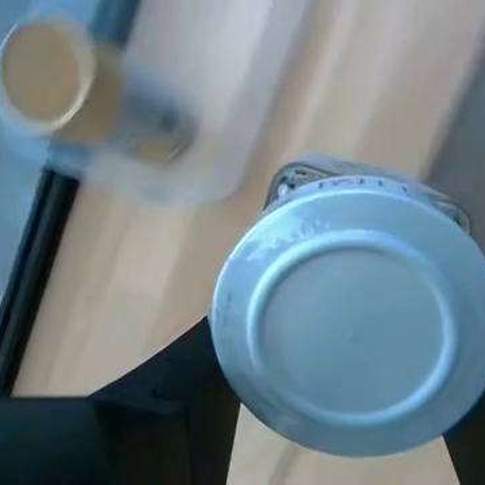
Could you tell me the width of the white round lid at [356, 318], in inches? 1.8 in
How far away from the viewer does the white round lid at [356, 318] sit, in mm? 68 mm
